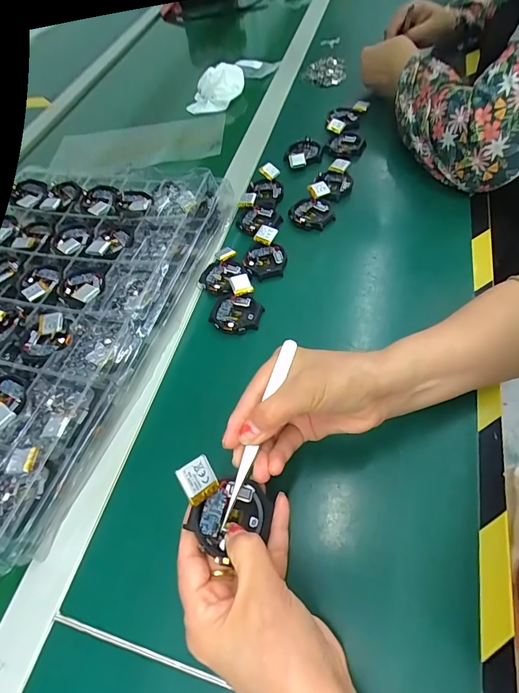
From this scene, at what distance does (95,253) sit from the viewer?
0.43 meters

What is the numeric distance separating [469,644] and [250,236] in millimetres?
423

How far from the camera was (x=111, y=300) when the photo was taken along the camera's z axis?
0.40 metres

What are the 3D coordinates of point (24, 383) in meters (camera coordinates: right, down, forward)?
(-0.214, 0.034, 0.356)

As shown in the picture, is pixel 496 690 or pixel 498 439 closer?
pixel 496 690

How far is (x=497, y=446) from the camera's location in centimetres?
30.7

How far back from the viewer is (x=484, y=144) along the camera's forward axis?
16.38 inches

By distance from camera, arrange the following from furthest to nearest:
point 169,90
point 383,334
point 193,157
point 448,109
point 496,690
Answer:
point 169,90 > point 193,157 > point 448,109 > point 383,334 > point 496,690

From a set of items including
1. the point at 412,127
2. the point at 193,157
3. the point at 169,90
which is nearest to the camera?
the point at 412,127

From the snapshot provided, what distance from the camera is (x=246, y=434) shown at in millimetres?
249

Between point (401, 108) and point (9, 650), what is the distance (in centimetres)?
66.7

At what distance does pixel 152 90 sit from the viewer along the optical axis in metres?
1.10

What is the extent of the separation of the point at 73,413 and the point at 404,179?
18.45 inches

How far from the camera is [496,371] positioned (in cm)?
30.3

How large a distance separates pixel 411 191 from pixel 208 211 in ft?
0.85

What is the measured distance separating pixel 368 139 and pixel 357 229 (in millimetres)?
160

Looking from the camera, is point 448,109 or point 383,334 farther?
point 448,109

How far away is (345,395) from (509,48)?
1.380ft

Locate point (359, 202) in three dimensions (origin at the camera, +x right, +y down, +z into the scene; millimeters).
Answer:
(128, -184, 497)

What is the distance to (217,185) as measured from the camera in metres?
0.48

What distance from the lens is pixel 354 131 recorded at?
551 mm

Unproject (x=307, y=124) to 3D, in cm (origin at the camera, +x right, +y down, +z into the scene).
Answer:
(7.6, -35.0, 61.4)

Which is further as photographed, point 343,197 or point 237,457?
point 343,197
